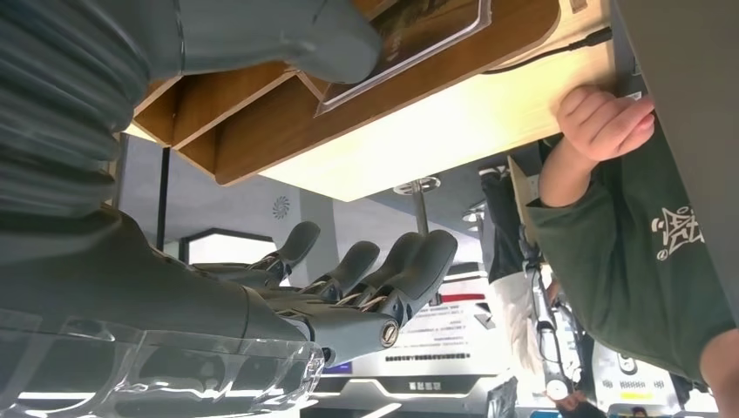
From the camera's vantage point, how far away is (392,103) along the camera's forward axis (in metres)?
0.159

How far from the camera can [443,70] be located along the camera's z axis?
0.485 feet

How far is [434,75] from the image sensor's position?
5.91 inches

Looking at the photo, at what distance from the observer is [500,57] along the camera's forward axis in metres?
0.135

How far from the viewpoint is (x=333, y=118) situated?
178 millimetres

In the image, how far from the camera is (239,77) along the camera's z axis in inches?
7.31

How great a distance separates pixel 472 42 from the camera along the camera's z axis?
14.3cm
